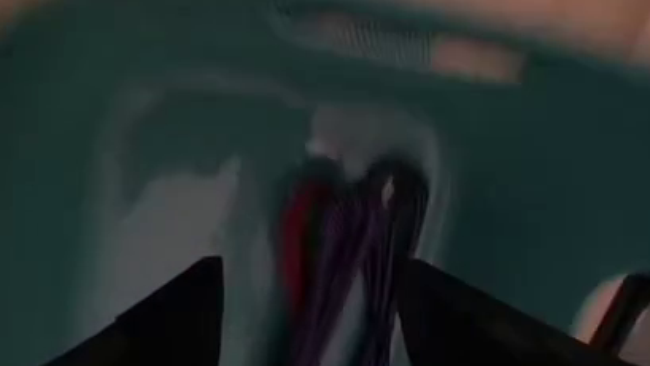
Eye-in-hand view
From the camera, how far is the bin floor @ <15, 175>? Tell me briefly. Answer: It's 18.9cm away.
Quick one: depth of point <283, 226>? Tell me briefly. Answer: Close to 22.0cm.
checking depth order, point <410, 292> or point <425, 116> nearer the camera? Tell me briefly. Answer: I'd say point <410, 292>.
